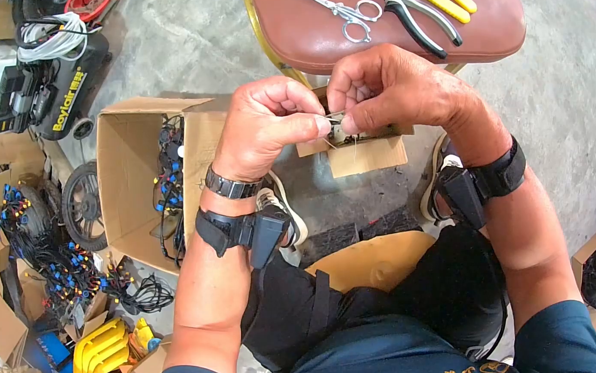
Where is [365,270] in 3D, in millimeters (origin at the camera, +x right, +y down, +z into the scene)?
(134, 167, 497)

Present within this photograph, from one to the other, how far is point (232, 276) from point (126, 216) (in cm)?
64.7

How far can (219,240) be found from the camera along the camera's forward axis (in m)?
0.250

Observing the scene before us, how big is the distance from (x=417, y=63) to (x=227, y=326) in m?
0.350

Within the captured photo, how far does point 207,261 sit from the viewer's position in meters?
0.271

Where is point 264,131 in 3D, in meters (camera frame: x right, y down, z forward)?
(-0.028, -0.046, 0.217)

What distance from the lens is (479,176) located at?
0.215 metres

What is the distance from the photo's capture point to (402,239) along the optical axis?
1.622ft

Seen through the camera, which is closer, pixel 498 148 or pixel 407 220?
pixel 498 148

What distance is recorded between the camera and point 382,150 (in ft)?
2.055

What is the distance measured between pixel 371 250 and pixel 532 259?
1.128 ft

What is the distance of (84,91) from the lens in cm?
78.7

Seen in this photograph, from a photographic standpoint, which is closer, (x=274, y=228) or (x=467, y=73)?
(x=274, y=228)

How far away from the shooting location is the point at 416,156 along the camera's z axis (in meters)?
0.714

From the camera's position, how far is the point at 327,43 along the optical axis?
27.7 cm

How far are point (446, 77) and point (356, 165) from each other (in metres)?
0.455

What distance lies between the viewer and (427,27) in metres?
0.243

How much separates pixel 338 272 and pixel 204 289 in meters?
0.315

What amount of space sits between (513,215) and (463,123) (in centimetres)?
10.6

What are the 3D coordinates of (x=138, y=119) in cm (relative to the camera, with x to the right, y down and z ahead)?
(-49.5, -21.8, 70.0)

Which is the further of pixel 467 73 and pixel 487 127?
pixel 467 73
